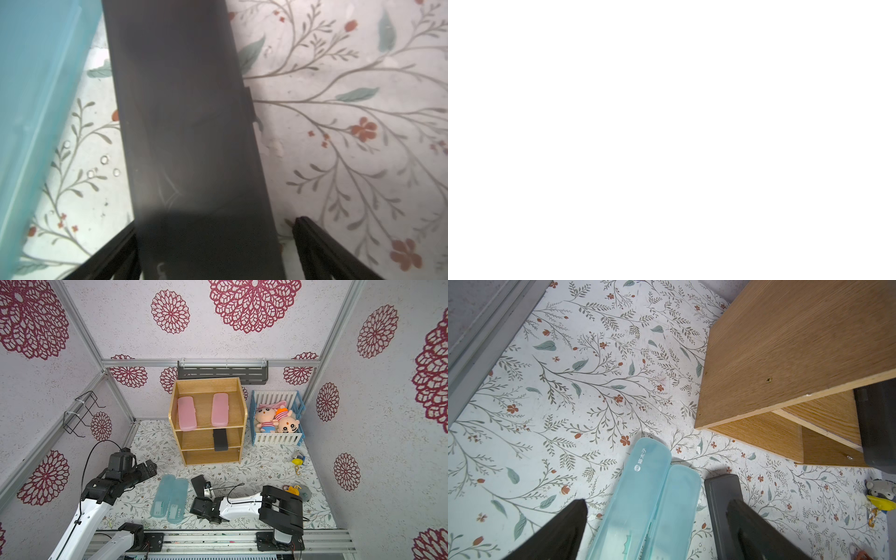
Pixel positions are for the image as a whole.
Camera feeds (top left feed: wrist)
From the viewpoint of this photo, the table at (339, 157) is 10.2 centimetres away.
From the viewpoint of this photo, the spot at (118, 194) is 10.6 centimetres away.
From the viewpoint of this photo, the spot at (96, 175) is 10.8 centimetres away.
